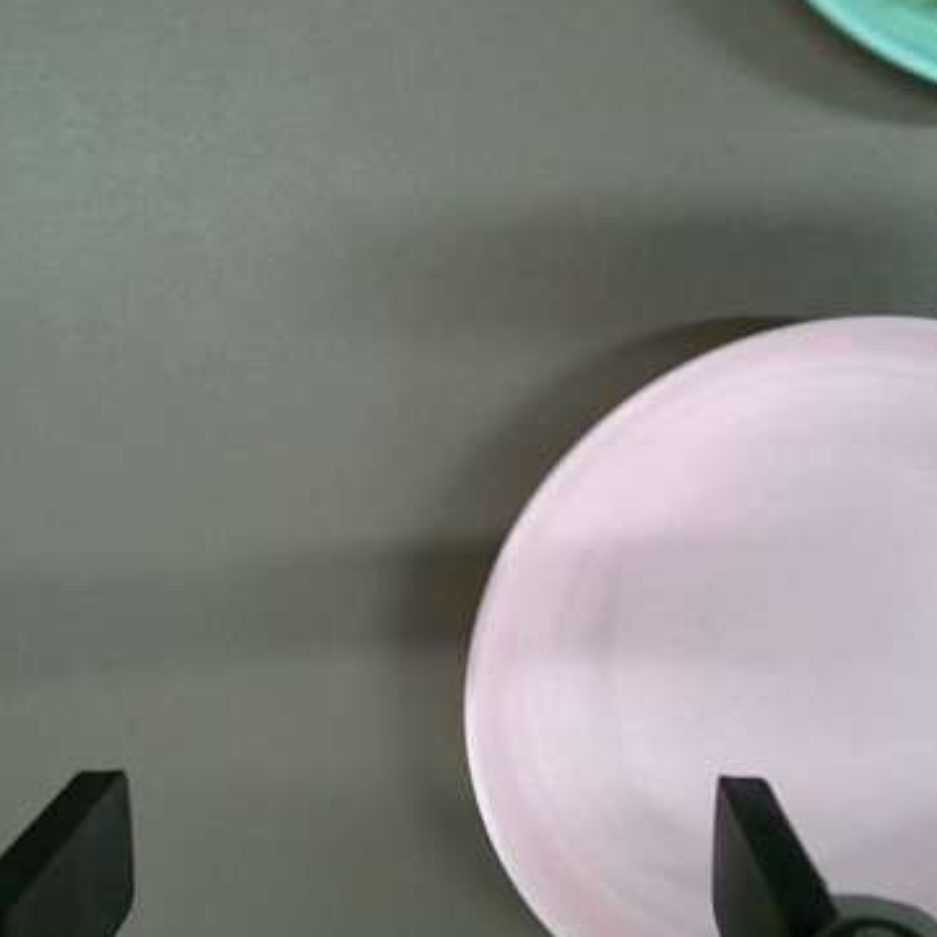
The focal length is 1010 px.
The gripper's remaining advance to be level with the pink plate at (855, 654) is 11.8cm.
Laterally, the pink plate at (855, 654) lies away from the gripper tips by 11.4cm right.
